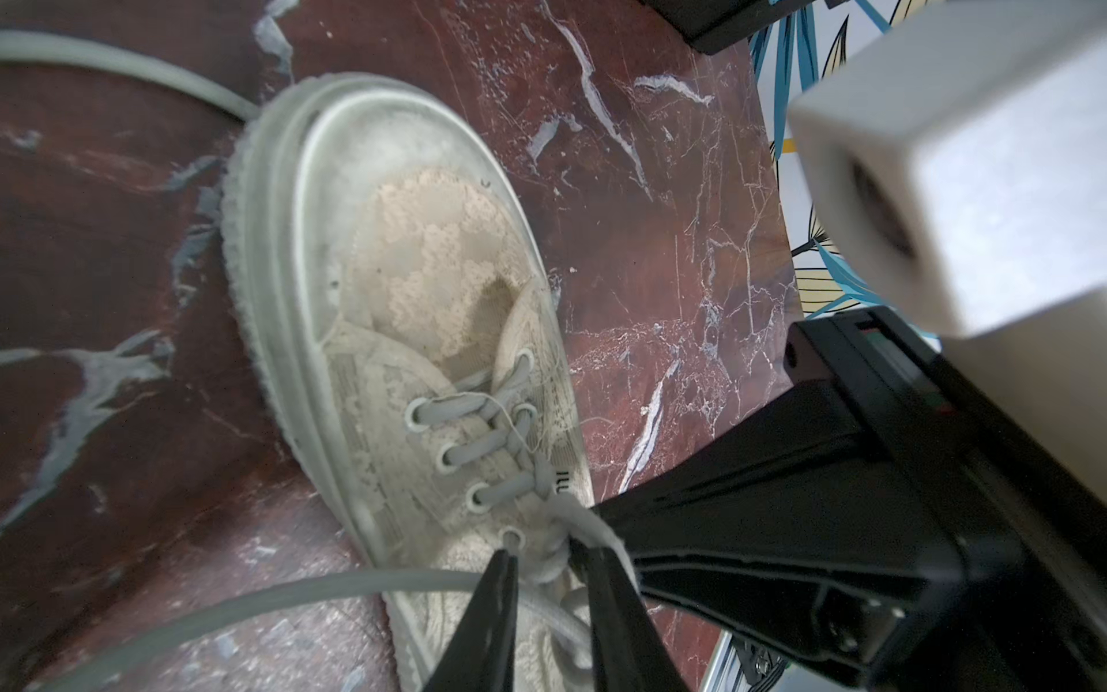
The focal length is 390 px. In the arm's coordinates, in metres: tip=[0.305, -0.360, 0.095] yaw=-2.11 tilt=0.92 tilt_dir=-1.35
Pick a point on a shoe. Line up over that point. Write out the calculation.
Shoe: at (390, 289)
Spot straight below the gripper: (495, 537)
Error right in the image ≈ -0.028 m
Error up in the image ≈ 0.067 m
Image right, in the arm's axes = (cos(yaw), sin(yaw)) = (cos(-2.11), sin(-2.11)) = (-0.513, -0.858)
Image up, in the arm's axes = (-sin(yaw), cos(yaw)) = (0.858, -0.513)
Move = error right × image right + error up × image up = -0.028 × (-0.513, -0.858) + 0.067 × (0.858, -0.513) = (0.072, -0.010) m
Target = tip + move = (0.305, -0.360) + (0.072, -0.010) = (0.377, -0.370) m
Length of the move = √(0.072² + (-0.010)²) = 0.073 m
Lined up before moving (within 0.02 m)? 0.073 ≥ 0.02, so no
